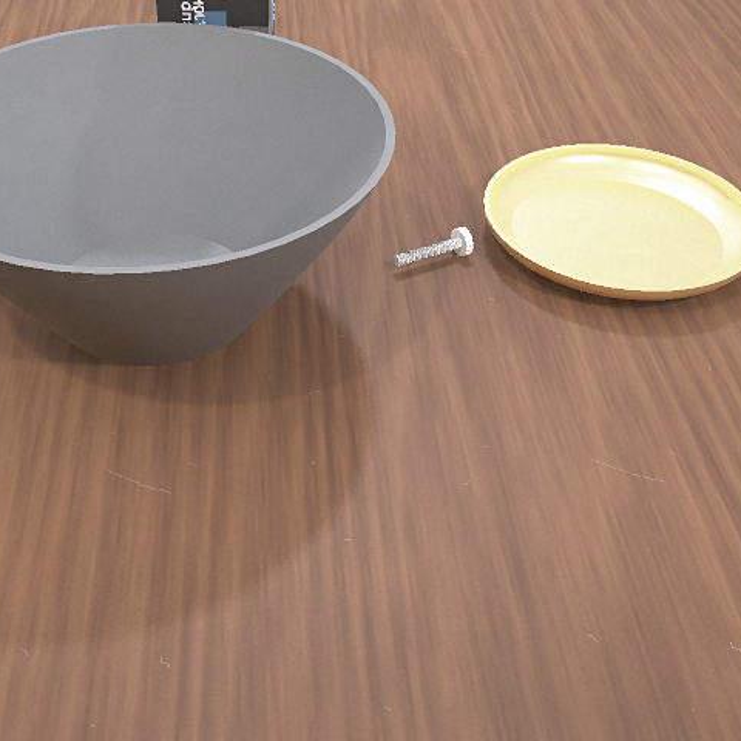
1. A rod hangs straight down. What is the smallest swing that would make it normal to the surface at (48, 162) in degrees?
56
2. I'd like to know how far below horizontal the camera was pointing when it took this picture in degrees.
40
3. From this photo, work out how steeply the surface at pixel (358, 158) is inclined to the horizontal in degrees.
60
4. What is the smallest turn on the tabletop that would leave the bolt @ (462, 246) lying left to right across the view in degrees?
30
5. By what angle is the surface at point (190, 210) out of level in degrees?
54
